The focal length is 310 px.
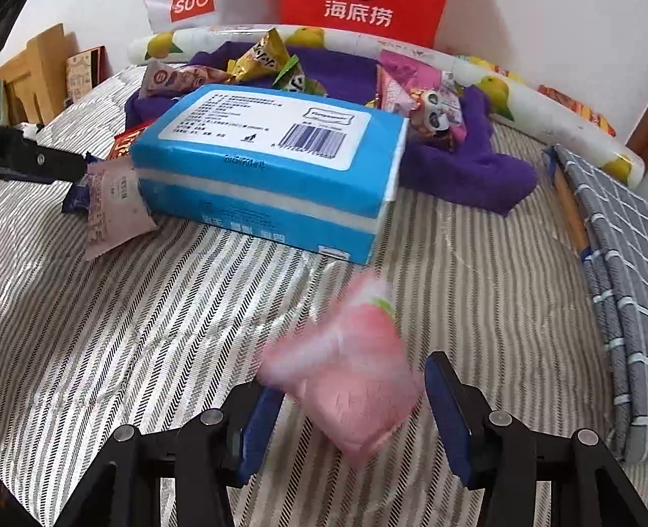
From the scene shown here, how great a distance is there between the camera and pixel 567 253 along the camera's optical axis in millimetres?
209

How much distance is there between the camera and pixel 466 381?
141mm

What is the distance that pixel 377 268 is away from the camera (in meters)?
0.180

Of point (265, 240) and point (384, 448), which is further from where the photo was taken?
point (265, 240)

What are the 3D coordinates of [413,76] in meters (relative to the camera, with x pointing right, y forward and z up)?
(0.083, 0.258, 0.187)

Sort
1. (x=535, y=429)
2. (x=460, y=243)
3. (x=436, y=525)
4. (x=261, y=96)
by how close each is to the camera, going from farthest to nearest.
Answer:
(x=460, y=243) → (x=261, y=96) → (x=535, y=429) → (x=436, y=525)

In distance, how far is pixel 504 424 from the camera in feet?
0.210

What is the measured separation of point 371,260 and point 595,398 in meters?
0.181

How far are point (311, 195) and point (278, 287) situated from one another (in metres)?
0.052

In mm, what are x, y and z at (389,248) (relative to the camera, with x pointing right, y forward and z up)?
(41, 190, 9)

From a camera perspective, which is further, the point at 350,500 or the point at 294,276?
the point at 294,276

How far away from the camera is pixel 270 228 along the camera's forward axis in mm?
174

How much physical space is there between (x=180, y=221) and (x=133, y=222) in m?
0.033

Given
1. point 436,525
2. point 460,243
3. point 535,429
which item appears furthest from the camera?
point 460,243

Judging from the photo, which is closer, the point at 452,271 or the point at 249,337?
the point at 249,337

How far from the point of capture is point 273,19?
1.229 ft

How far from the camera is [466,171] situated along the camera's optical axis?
19.8 cm

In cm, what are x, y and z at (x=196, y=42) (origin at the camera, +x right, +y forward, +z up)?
(-19.9, 34.6, 32.6)

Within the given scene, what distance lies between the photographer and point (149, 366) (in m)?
0.133

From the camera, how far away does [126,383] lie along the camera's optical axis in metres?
0.126

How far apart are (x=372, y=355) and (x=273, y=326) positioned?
2.43 inches

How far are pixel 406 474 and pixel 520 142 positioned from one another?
0.397 m

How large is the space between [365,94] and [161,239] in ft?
0.887
